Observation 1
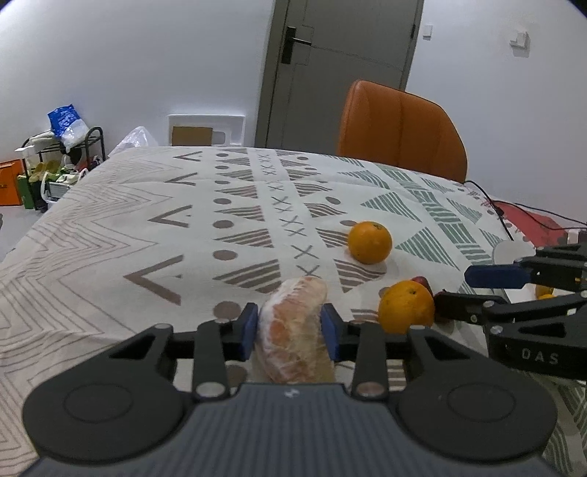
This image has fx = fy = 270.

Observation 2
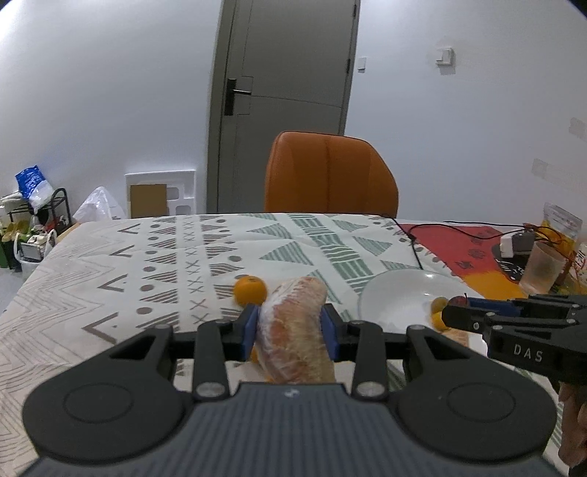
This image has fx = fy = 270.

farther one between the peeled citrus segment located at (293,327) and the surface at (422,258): the surface at (422,258)
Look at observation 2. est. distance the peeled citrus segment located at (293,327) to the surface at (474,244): 64.5 centimeters
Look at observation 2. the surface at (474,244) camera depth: 57.6 centimeters
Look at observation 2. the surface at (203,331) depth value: 9.0 centimeters
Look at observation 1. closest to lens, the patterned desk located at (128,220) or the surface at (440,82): the patterned desk located at (128,220)
